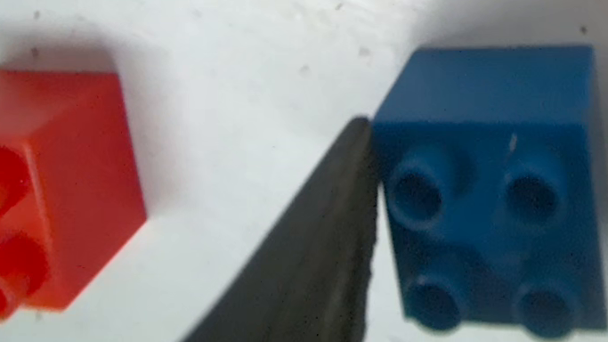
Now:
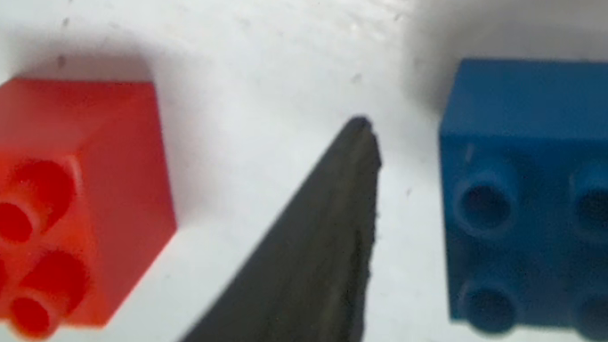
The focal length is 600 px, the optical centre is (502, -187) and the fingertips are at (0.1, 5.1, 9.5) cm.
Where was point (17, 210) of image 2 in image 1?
out of view
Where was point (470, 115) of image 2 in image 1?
[403, 102]
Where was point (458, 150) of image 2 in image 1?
[390, 137]
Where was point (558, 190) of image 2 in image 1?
[492, 177]
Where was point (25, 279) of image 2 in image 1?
out of view
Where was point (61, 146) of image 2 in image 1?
[16, 133]
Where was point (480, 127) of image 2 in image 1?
[413, 114]
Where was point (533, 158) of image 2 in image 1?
[466, 144]
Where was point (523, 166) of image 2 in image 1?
[456, 153]
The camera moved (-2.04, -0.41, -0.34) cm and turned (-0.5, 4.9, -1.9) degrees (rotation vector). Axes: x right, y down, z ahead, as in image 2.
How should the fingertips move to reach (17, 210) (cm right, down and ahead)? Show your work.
Same point in image 1: out of view, so can't triangulate
Depth by eye ~ 10.0 cm
Right of the camera ~ -8.1 cm
Down from the camera ~ 6.2 cm
Offset = (right, down, depth) - fingertips = (-8.1, 6.2, 10.0) - (0.1, 5.1, 9.5) = (-8.2, 1.1, 0.5) cm
Between the fingers? no
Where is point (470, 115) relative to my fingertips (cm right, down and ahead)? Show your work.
Same point in image 1: (403, 102)
Lens distortion: small
Without the rotation = (403, 102) rotated by (0.5, -4.9, 1.9) degrees = (340, 97)
Parallax in x = 340 - 470 = -130 px
Pixels from centre = 340 - 502 = -162 px
Depth = (focal length * move right - pixels from centre * move ahead) / parallax = (600 * (-2.04) - (-162) * (-0.34)) / (-130) = (-1224 - 55.08) / (-130) = -1279.08 / (-130) = 9.8 cm
Right of the camera ~ -0.5 cm
Down from the camera ~ 4.6 cm
Offset = (right, down, depth) - fingertips = (-0.5, 4.6, 9.8) - (0.1, 5.1, 9.5) = (-0.6, -0.5, 0.3) cm
Between the fingers? yes
